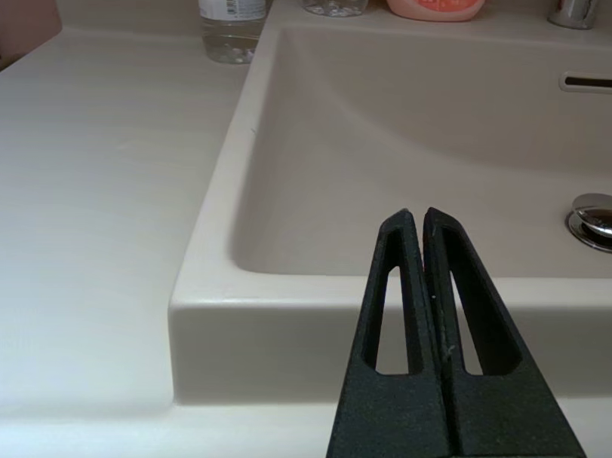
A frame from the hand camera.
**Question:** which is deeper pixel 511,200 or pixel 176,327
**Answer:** Pixel 511,200

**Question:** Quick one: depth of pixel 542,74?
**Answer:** 431 mm

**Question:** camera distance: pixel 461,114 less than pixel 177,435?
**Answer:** No

